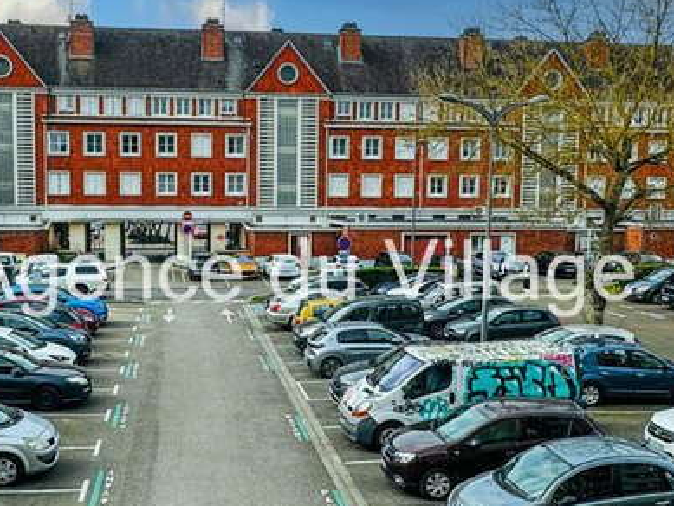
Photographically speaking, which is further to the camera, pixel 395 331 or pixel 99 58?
pixel 99 58

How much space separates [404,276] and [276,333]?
13.7 meters

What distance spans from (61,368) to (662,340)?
21.1 m

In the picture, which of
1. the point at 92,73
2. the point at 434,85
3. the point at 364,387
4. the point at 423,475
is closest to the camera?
the point at 423,475

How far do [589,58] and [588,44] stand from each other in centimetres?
71

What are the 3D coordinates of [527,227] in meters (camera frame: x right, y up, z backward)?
(11.98, 1.56, -61.22)

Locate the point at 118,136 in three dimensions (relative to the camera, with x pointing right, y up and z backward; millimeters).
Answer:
(-13786, 7280, -57822)

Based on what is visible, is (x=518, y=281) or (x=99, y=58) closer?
(x=518, y=281)

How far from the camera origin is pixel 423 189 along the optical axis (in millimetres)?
61323

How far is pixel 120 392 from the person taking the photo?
23.6 meters

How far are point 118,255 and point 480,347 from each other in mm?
41833

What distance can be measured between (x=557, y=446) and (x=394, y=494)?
3260mm

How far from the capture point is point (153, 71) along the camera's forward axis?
59062 mm

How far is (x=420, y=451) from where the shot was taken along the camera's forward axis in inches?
619

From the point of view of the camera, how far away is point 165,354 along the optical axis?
95.0 feet

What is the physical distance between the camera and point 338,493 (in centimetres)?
1625

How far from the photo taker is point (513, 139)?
117 ft

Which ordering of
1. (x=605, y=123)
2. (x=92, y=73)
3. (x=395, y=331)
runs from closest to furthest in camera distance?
1. (x=395, y=331)
2. (x=605, y=123)
3. (x=92, y=73)

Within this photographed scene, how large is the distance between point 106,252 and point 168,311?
21.1 metres

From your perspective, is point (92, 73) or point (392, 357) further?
point (92, 73)

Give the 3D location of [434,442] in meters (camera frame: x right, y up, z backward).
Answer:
(1.58, -3.19, -15.84)

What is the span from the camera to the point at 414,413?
59.9 feet

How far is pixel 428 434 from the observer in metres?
16.2
